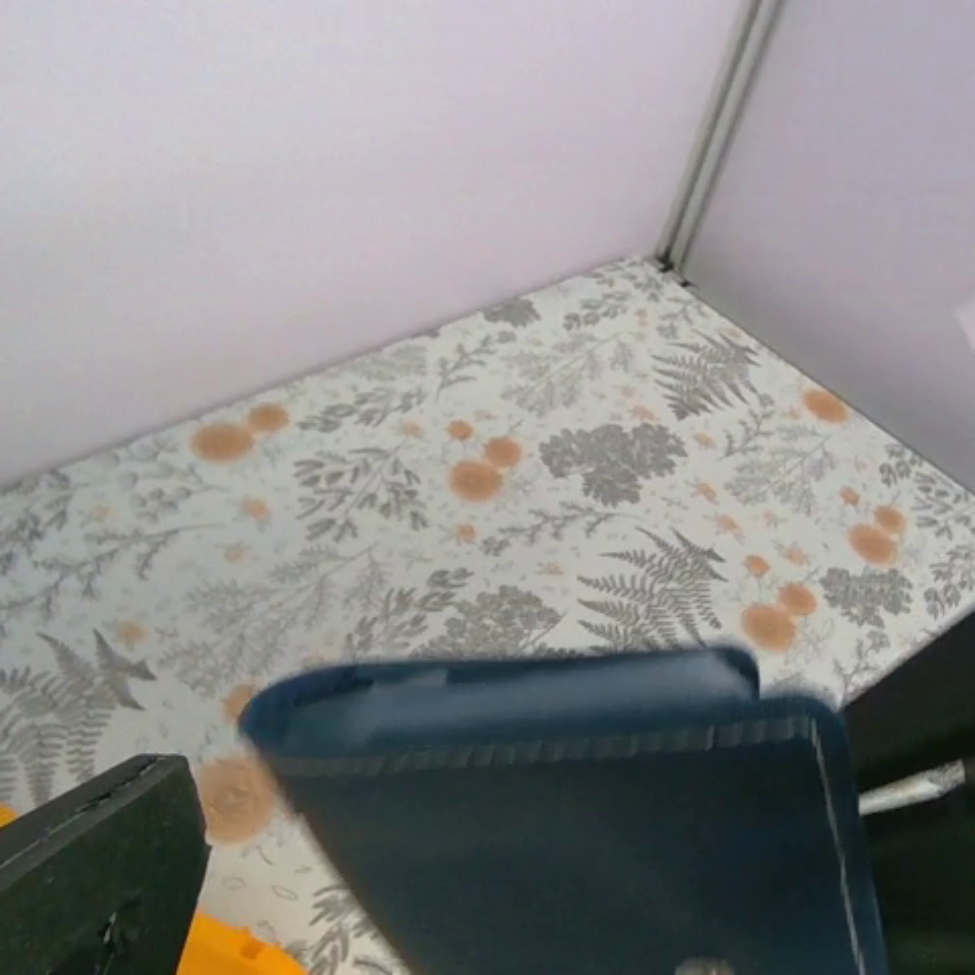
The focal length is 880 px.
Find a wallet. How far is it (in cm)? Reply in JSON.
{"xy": [577, 813], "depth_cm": 11.3}
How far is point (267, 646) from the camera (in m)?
0.518
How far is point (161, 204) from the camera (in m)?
0.514
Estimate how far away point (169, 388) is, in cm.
60.5
